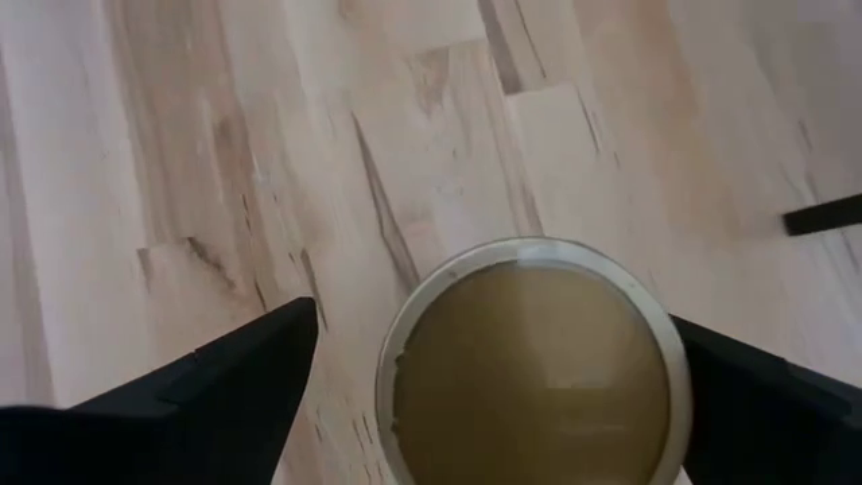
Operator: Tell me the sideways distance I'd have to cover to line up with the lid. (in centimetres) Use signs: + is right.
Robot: +0.8
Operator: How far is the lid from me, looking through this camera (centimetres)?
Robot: 7.9
